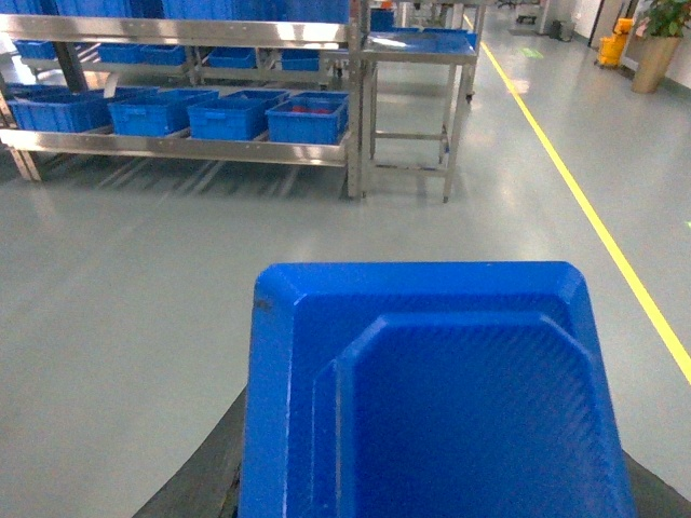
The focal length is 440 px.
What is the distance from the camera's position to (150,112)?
90.09 inches

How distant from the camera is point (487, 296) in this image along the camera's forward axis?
0.205 feet

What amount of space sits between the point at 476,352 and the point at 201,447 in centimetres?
4.7

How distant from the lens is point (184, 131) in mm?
2397

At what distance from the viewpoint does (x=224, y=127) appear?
226.5cm

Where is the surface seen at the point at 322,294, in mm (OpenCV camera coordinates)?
(-5, 3, 61)

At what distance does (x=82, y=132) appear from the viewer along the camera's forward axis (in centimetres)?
235.1

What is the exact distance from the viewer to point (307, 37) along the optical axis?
191.1 cm

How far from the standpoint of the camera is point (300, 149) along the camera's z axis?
2.228m

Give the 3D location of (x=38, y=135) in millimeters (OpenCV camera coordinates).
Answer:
(-1710, -729, 2336)

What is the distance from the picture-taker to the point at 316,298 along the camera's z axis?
6.1cm

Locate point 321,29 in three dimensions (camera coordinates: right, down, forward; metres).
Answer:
(-0.150, -1.051, 1.889)

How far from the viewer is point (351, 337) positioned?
0.207ft
